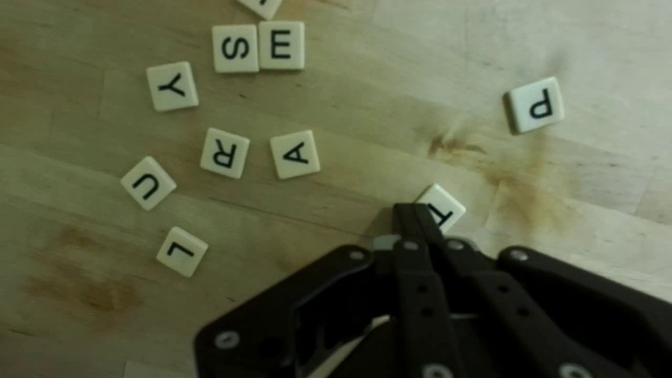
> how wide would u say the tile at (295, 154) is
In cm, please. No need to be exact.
2 centimetres
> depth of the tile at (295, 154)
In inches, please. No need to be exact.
7 inches
